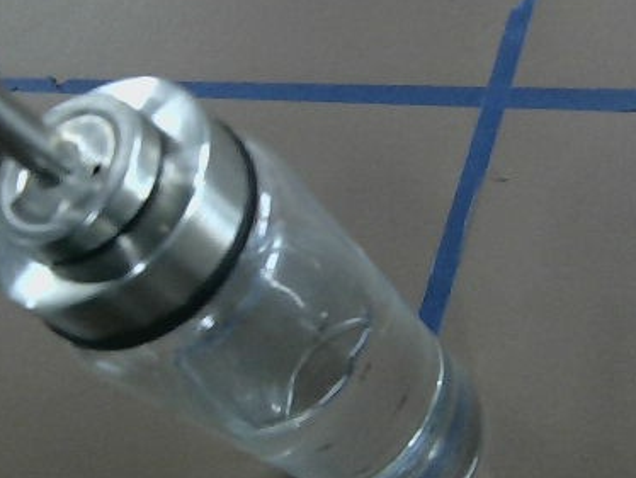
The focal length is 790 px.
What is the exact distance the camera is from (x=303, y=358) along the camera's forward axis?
6.71 inches

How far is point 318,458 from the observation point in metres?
0.20

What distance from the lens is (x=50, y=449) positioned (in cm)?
33.7

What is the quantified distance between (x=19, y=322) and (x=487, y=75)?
0.24m

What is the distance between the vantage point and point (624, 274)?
0.872 feet

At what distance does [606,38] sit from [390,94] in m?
0.09

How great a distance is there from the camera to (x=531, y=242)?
0.936 feet

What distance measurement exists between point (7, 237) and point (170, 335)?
0.04 meters

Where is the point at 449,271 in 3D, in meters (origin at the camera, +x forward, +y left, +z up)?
(0.294, -0.049, -0.012)

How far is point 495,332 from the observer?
276 mm

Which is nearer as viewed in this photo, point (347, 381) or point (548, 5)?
point (347, 381)

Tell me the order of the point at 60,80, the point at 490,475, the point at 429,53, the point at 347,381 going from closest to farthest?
the point at 347,381, the point at 490,475, the point at 429,53, the point at 60,80

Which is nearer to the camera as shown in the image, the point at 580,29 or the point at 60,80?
the point at 580,29

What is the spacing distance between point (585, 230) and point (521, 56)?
3.37 inches

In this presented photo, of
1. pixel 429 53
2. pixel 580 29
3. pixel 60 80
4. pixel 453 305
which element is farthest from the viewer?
pixel 60 80

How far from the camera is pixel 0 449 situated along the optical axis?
34.8cm

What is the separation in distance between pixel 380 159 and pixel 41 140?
8.33 inches

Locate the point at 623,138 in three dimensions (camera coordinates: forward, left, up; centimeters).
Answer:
(28.8, -11.2, 3.7)

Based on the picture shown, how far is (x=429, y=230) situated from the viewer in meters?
0.30

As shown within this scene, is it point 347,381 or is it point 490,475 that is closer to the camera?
point 347,381

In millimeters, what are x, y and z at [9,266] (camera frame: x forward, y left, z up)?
(145, 57, -5)

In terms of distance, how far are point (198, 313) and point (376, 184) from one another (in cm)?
19.1

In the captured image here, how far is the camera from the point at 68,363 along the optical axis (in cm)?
35.4
